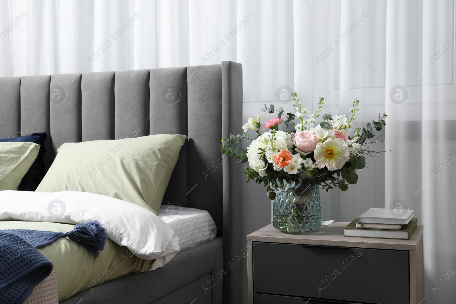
Operator: whats closer to the camera the spot at pixel (372, 165) or the green book at pixel (381, 232)
Robot: The green book at pixel (381, 232)
Operator: Is the spot at pixel (102, 177) farther from the camera than the wooden table top, or is it the other way around?
Robot: The spot at pixel (102, 177)
Operator: please estimate depth for the glass vase
A rough figure will do.
Robot: ~1.9 metres
Operator: ok so the light green pillow at pixel (117, 168) and the bouquet of flowers, which one is further away from the camera in this shot
Robot: The light green pillow
Operator: Checking: how far is the blue tassel from my camera right now? A rough figure will do.
Robot: ~1.6 metres
Operator: How much distance separates the camera from the spot at pixel (438, 127)? A rough figure will do.
Robot: ~2.1 metres
